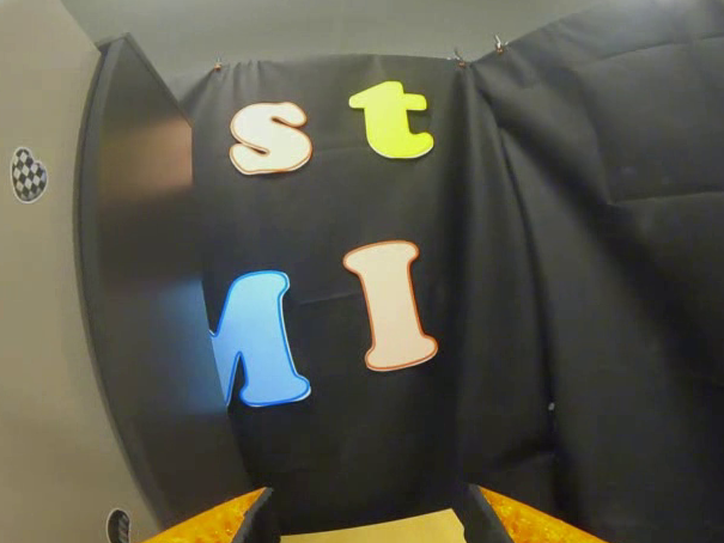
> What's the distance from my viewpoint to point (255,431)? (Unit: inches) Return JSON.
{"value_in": 28.2}
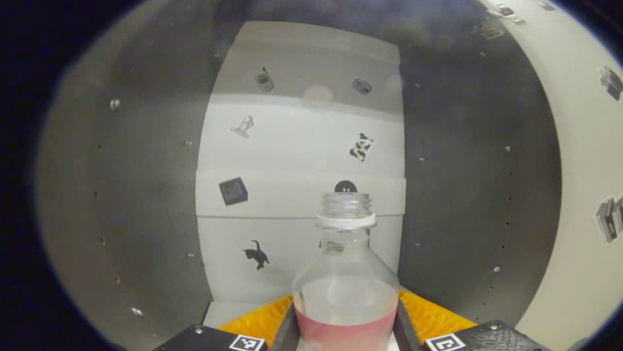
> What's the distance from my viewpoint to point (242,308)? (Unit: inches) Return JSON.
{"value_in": 10.6}
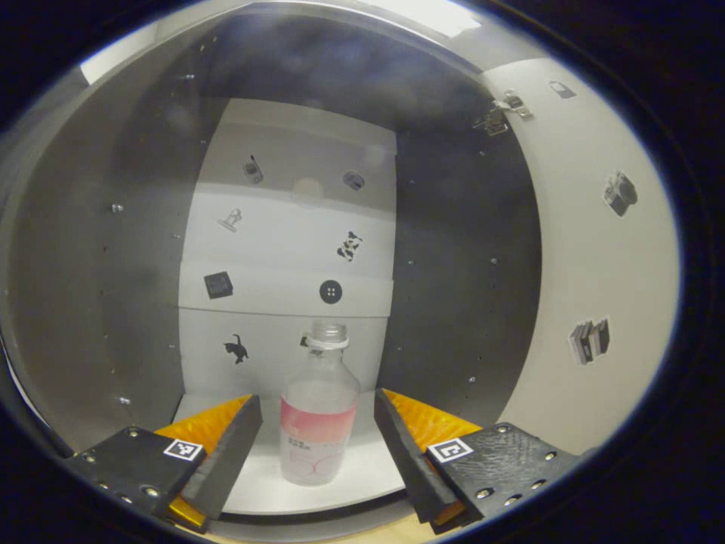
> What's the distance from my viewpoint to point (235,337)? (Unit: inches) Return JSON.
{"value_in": 12.6}
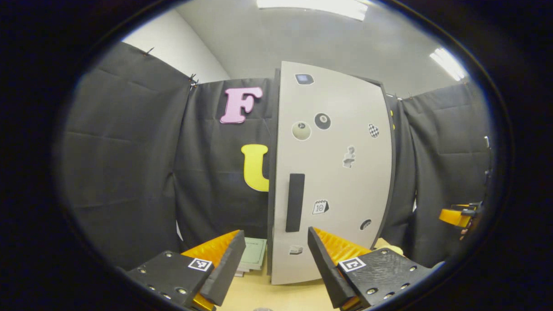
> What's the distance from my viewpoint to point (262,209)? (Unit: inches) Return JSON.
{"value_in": 33.1}
